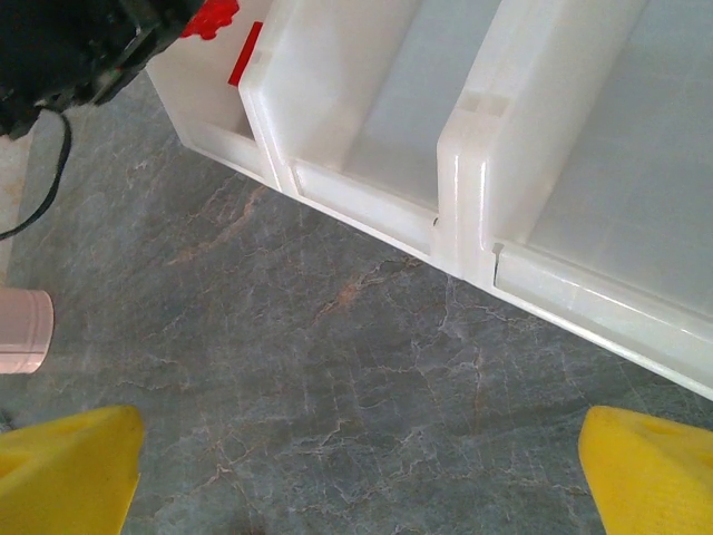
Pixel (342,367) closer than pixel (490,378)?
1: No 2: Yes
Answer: 1: No
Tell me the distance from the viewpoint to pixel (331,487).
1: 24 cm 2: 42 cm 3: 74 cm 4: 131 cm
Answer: 1: 24 cm
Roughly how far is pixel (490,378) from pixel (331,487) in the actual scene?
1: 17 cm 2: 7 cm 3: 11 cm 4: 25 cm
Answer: 3: 11 cm
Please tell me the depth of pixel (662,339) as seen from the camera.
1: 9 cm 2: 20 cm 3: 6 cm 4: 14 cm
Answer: 4: 14 cm
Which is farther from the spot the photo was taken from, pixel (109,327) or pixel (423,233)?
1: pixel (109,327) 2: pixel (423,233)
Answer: 1: pixel (109,327)
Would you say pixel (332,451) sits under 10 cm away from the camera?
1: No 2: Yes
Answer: 1: No
